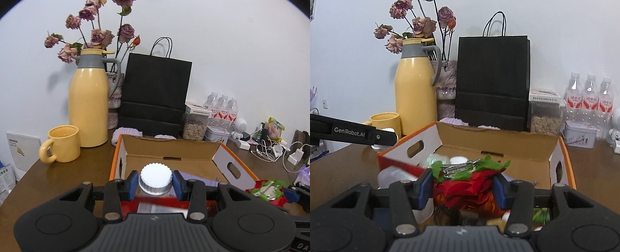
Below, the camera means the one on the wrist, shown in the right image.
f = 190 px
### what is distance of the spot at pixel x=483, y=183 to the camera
12.0 centimeters

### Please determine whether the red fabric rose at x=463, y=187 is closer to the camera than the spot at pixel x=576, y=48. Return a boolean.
True

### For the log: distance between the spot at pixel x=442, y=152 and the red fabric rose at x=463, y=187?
37.4 centimeters

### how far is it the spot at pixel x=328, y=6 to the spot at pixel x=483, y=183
180.3 centimeters

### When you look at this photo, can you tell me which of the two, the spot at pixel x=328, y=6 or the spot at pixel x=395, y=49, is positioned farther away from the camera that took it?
The spot at pixel x=328, y=6

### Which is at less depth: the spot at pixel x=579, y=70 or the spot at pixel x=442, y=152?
The spot at pixel x=442, y=152

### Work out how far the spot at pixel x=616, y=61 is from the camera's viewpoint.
49.7 centimeters

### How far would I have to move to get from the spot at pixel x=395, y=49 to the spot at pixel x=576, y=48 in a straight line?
63.5 centimeters

